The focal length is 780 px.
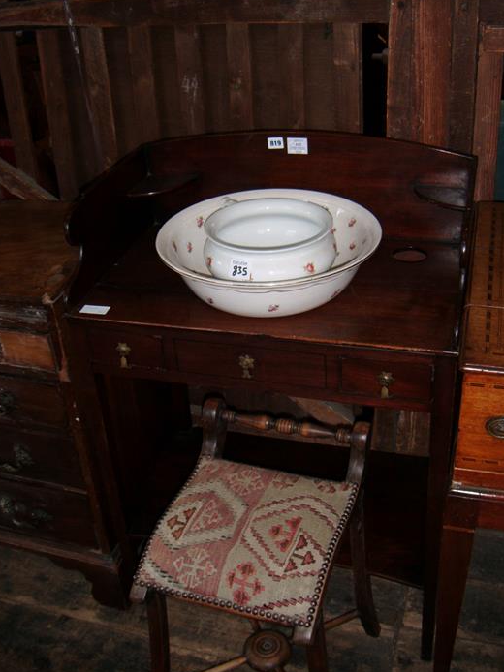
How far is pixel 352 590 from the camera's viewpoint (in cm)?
216

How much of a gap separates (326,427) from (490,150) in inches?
31.3

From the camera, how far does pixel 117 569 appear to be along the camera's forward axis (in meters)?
2.08

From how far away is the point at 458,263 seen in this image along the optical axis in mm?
1703

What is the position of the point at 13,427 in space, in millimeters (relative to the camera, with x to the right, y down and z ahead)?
(-592, 227, 1936)

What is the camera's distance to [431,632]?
1894 millimetres

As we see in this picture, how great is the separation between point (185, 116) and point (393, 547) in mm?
1256

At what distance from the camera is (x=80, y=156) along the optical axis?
7.59ft

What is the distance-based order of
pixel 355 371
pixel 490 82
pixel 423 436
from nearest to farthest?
1. pixel 355 371
2. pixel 490 82
3. pixel 423 436

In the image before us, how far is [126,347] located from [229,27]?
0.87 m

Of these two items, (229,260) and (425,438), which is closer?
(229,260)

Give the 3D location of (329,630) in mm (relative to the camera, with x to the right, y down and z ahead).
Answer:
(201, 769, 2032)

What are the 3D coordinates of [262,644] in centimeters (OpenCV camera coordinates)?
(2, 71, 178)

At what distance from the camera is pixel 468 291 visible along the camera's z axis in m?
1.52

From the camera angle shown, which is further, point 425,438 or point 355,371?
point 425,438

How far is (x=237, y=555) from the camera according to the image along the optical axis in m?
1.54

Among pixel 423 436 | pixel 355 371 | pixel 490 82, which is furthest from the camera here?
pixel 423 436

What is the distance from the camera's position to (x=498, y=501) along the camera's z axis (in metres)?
1.44

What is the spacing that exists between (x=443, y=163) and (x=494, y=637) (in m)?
1.19

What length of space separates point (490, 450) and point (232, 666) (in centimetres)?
80

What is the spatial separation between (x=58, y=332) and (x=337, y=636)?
1.07m

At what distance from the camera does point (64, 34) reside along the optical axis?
2125 mm
